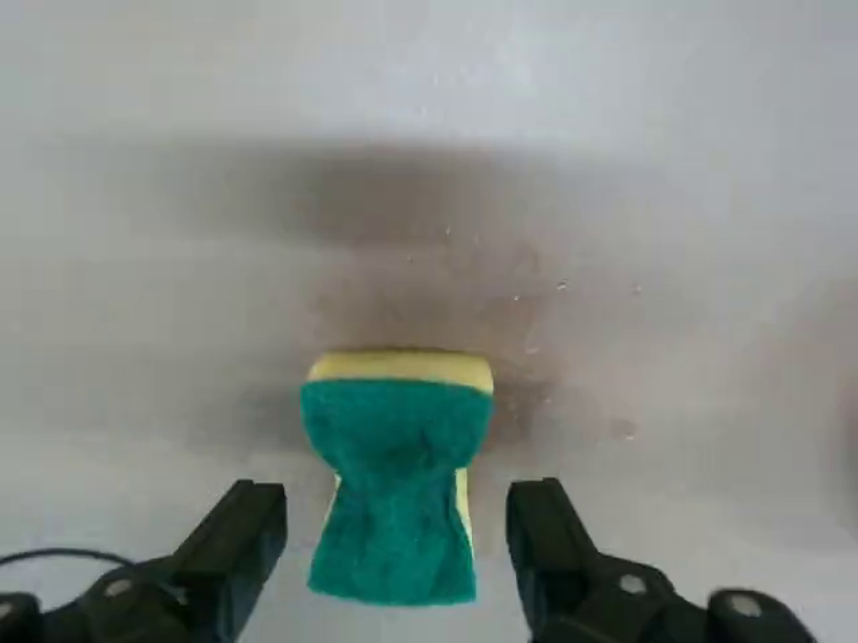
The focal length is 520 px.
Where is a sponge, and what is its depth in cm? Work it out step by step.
Location: (394, 418)
Opposite edges: (397, 351), (397, 604)
Apparent size = 604 - 351 = 253 px
Actual size ≈ 9.6 cm
Distance from the camera = focal length · actual size / apparent size = 520 · 9.6 / 253 = 19.7 cm
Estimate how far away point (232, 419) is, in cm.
22.4
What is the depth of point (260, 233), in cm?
19.5
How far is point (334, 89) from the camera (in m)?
0.176
